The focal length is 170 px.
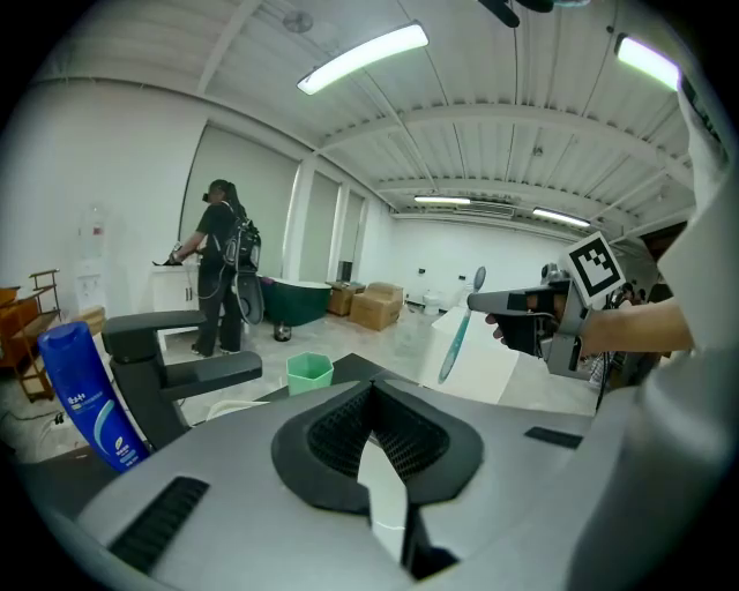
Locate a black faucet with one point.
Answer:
(173, 371)

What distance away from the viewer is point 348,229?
12.431 feet

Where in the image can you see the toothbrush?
(458, 334)

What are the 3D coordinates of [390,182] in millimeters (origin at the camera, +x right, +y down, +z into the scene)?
(415, -2423, 3411)

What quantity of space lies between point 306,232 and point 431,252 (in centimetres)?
326.9

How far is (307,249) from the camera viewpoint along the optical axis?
2.97 metres

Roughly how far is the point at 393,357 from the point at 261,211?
2.67 metres

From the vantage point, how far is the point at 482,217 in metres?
3.55

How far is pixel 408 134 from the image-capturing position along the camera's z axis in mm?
1666

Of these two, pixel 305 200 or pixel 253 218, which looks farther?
pixel 305 200

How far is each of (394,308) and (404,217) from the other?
9.767 feet

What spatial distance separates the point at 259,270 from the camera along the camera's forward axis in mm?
2338

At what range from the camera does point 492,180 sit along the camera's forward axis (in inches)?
97.07

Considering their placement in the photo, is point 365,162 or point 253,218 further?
point 365,162

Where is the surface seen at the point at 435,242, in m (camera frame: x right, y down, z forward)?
(1.749, -1.402, 4.507)

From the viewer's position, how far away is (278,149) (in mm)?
1969

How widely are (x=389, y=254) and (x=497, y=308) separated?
201.74 inches

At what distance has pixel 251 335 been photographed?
1.76 m

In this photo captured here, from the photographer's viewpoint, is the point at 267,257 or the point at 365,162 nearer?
the point at 267,257
